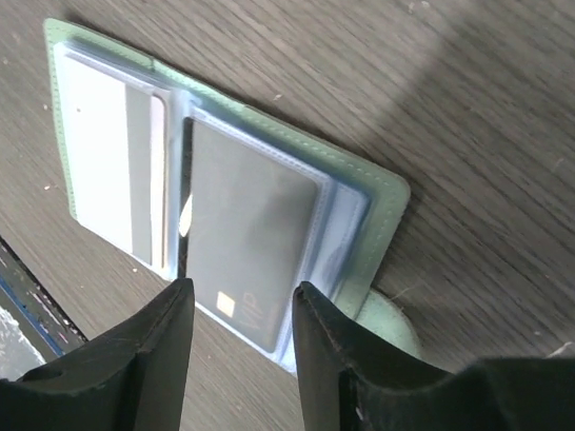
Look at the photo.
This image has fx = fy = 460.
Suppose the image is rotated so its left edge becomes the top edge. Would the dark credit card at (251, 218) be above or below the white credit card at (98, 144)? Below
From the viewpoint of someone facing the lens, which side is the white credit card at (98, 144) on when compared to the dark credit card at (251, 218), right or left? Right
